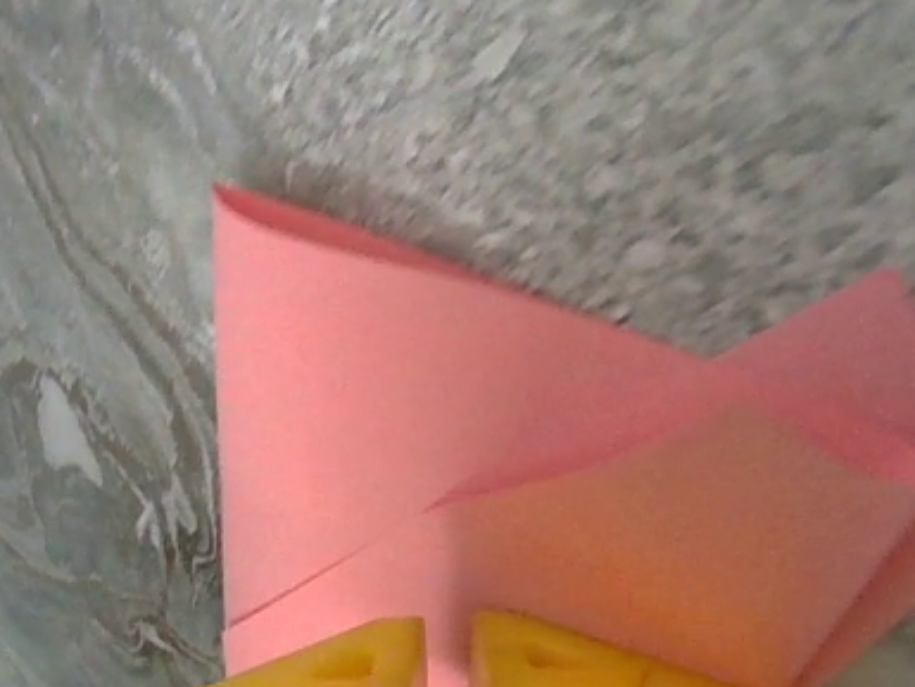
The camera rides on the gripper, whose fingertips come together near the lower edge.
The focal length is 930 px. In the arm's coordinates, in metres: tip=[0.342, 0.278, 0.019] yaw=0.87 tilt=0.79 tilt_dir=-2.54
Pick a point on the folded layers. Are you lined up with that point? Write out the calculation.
Folded layers: at (398, 400)
Spot straight below the gripper: (466, 651)
Error right in the picture ≈ -0.008 m
Error up in the picture ≈ 0.026 m
Picture right, in the arm's axes = (cos(yaw), sin(yaw)) = (cos(0.87), sin(0.87)) = (0.645, 0.764)
Picture up, in the arm's axes = (-sin(yaw), cos(yaw)) = (-0.764, 0.645)
Move = error right × picture right + error up × picture up = -0.008 × (0.645, 0.764) + 0.026 × (-0.764, 0.645) = (-0.025, 0.011) m
Goal = tip + move = (0.342, 0.278) + (-0.025, 0.011) = (0.317, 0.289) m
Length of the move = √((-0.025)² + 0.011²) = 0.027 m
Lined up (within 0.02 m)? 0.027 ≥ 0.02, so no
